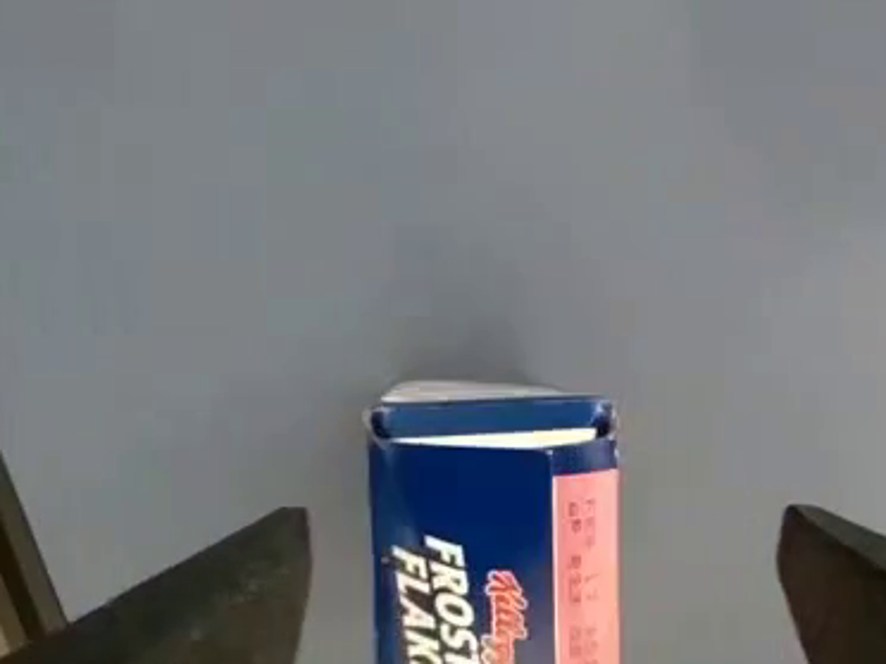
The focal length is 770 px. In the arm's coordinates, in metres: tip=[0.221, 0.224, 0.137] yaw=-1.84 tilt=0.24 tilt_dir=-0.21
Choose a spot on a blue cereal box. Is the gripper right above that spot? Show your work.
Blue cereal box: at (491, 455)
Spot straight below the gripper: (557, 513)
Gap right in the picture ≈ -0.011 m
Gap up in the picture ≈ 0.009 m
Picture right, in the arm's axes = (cos(yaw), sin(yaw)) = (cos(-1.84), sin(-1.84)) = (-0.266, -0.964)
Picture up, in the arm's axes = (-sin(yaw), cos(yaw)) = (0.964, -0.266)
Move = gap right × picture right + gap up × picture up = -0.011 × (-0.266, -0.964) + 0.009 × (0.964, -0.266) = (0.012, 0.008) m
Goal = tip + move = (0.221, 0.224) + (0.012, 0.008) = (0.233, 0.232) m
Length of the move = √(0.012² + 0.008²) = 0.014 m
Lined up (within 0.02 m)? 0.014 < 0.02, so yes
